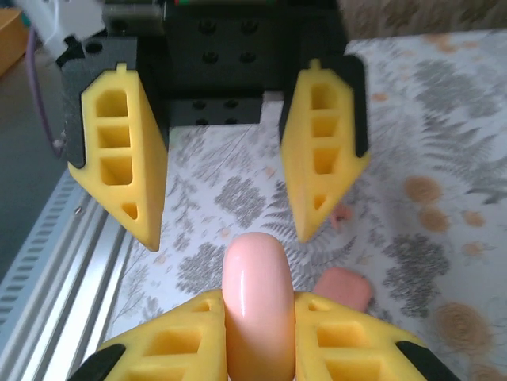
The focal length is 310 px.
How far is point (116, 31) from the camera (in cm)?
12.1
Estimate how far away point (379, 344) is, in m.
0.066
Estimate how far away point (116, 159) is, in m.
0.107
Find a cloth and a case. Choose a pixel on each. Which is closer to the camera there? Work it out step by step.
Cloth: pixel (444, 119), depth ≈ 41.3 cm
Case: pixel (346, 287), depth ≈ 26.2 cm
Compare the depths: 26.2 < 41.3
Closer: case
